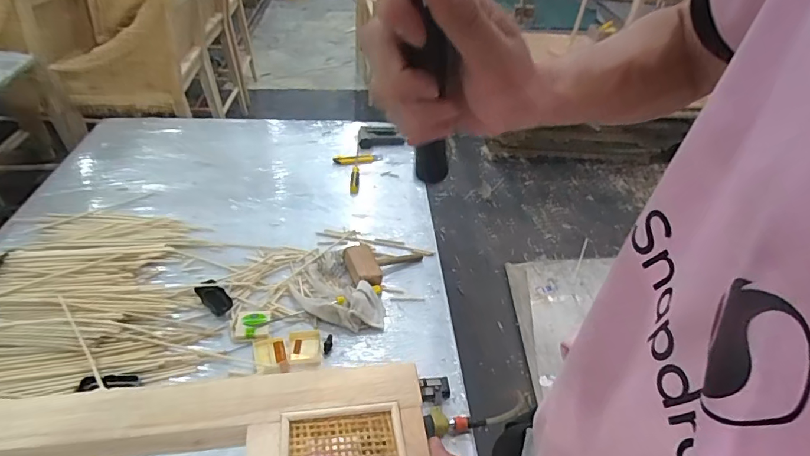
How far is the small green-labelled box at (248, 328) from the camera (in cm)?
105.1
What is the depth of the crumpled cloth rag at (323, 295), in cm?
111.0
